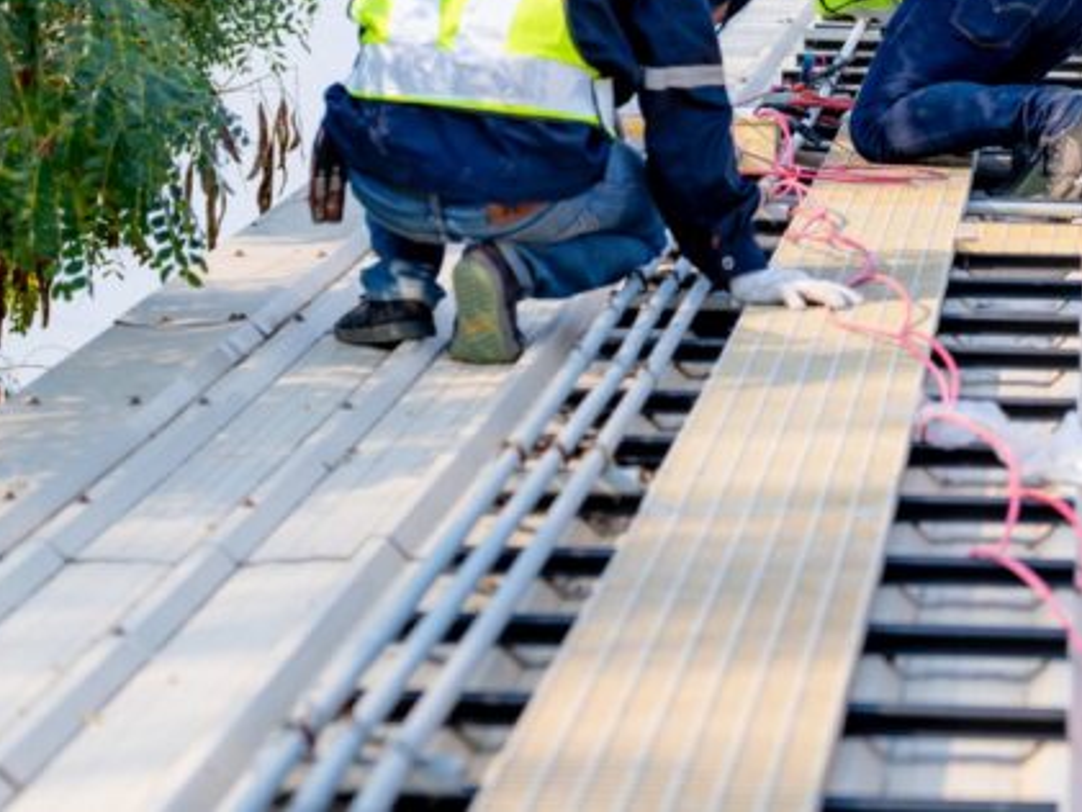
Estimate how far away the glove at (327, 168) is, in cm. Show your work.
Opposite edges: (327, 125), (319, 224)
True size ~ 14.7 cm
Apparent size = sqrt((327 - 319)**2 + (224 - 125)**2) = 99 px
Focal length ~ 6590 px
Distance from the camera = focal length * true size / apparent size = 6590 * 14.7 / 99 = 978.5 cm
